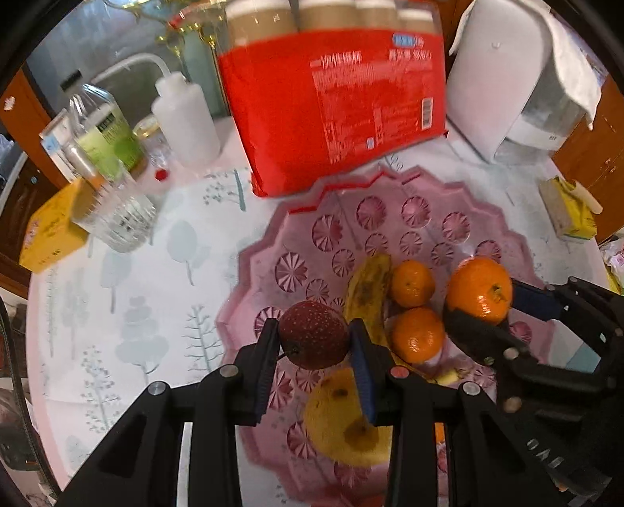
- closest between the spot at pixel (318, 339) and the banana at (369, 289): the spot at pixel (318, 339)
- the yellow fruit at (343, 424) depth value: 10.7cm
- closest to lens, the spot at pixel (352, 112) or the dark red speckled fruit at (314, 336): the dark red speckled fruit at (314, 336)
